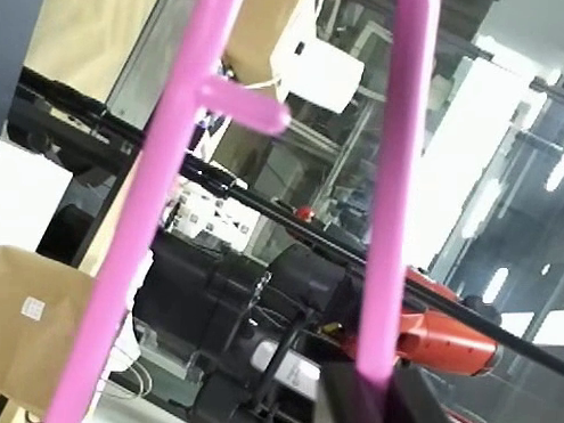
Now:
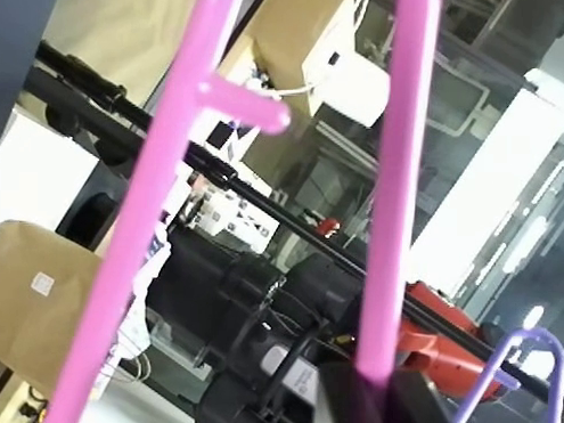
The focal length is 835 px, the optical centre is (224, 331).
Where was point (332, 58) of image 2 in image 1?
[298, 48]
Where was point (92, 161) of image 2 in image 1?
[67, 176]
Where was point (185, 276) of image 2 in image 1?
[168, 281]
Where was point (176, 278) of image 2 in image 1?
[159, 284]
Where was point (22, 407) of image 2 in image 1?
out of view
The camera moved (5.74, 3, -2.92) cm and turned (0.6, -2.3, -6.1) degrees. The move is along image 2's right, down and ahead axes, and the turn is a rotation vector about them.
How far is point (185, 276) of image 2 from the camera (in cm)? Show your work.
Match in image 1: (168, 281)
Lens distortion: small
With the camera's turn undone = (168, 281) rotated by (-0.6, 2.3, 6.1) degrees = (207, 286)
Shift in x = 207 − 185 = 22 px
Pixels from centre = 207 − 224 = -17 px
Depth = (focal length × move right − pixels from centre × move ahead) ÷ shift = (835 × 5.74 − (-17) × (-2.92)) ÷ 22 = (4792.9 − 49.64) ÷ 22 = 4743.26 ÷ 22 = 215.6 cm
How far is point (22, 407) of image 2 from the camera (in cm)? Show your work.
Match in image 1: out of view, so can't triangulate
Depth by eye ≈ 195.9 cm
